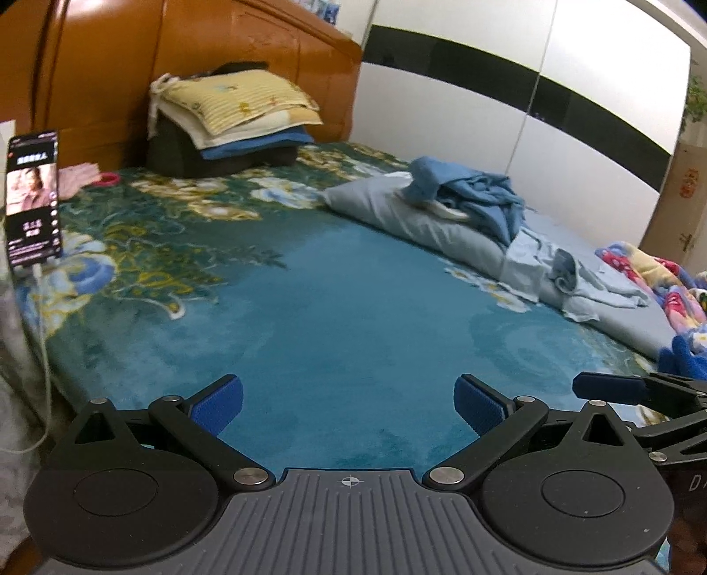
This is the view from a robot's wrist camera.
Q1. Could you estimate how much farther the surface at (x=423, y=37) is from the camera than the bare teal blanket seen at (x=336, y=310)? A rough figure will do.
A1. 44 inches

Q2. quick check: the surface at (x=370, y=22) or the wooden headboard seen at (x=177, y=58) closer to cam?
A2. the wooden headboard seen at (x=177, y=58)

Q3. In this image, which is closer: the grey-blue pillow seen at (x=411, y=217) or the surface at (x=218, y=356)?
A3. the surface at (x=218, y=356)

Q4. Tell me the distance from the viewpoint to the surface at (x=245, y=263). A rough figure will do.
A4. 15 inches

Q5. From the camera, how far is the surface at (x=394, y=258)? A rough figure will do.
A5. 21 inches

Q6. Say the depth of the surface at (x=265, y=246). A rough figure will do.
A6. 17 inches

